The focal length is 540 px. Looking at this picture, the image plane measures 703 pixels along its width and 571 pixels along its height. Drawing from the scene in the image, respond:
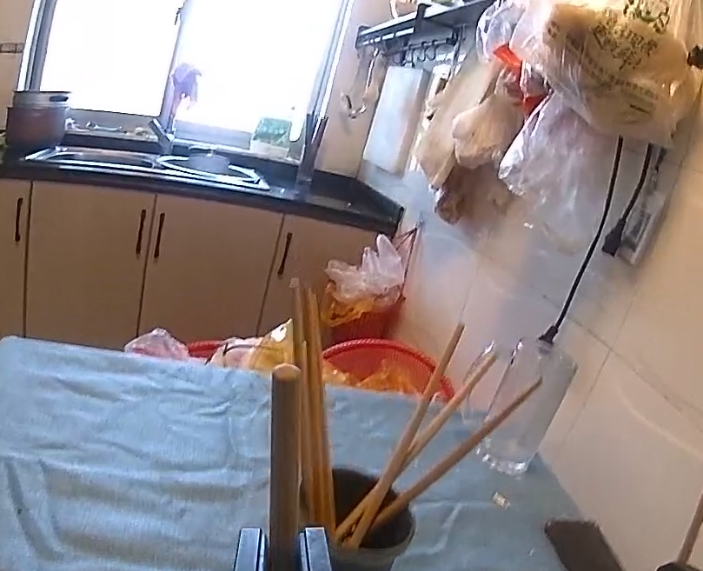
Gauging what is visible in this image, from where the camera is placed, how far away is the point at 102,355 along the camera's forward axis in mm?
573

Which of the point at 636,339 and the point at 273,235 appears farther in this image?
the point at 273,235

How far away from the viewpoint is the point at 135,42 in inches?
71.25

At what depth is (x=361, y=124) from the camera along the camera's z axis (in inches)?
77.02

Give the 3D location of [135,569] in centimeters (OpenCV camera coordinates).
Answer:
(-15.2, 19.7, 31.6)

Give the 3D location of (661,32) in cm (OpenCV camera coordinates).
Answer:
(41.0, -35.6, 56.2)

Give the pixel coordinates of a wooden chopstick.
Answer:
(284, 454)

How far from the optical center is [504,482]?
582 millimetres

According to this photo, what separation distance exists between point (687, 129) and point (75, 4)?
6.664 ft

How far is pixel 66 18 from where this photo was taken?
169.5cm

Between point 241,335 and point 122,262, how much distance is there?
16.83 inches

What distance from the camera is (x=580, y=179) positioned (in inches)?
31.49

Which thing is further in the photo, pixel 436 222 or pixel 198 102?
pixel 198 102

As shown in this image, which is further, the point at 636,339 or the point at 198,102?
the point at 198,102

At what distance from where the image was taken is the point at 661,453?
0.596 m

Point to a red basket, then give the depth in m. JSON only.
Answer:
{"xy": [380, 358], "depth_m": 1.122}

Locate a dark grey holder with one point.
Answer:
(375, 536)

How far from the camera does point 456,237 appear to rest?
126.3 centimetres

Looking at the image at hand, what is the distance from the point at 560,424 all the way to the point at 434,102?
89.7 centimetres

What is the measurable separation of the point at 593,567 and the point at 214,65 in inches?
78.68
